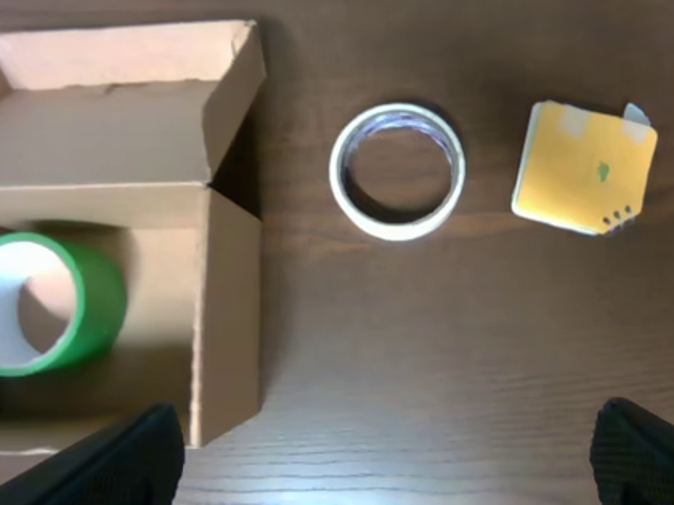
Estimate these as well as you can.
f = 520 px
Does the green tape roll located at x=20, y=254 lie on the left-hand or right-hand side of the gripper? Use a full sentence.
To bring the tool in line with the green tape roll, nudge it left.
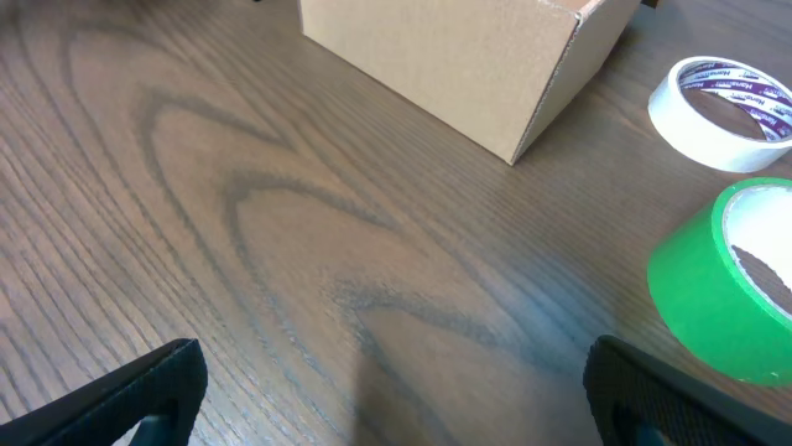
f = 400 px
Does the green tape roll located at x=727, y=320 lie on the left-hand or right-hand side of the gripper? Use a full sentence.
To bring the tool in line with the green tape roll, nudge it right.
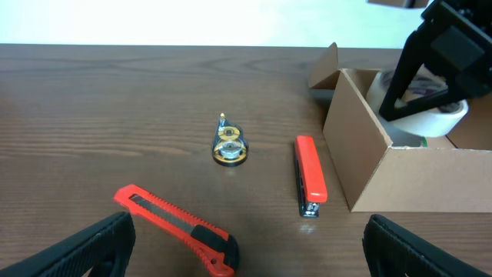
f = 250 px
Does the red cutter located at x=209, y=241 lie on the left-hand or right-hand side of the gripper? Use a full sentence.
To bring the tool in line with the red cutter located at x=209, y=241, nudge it left.
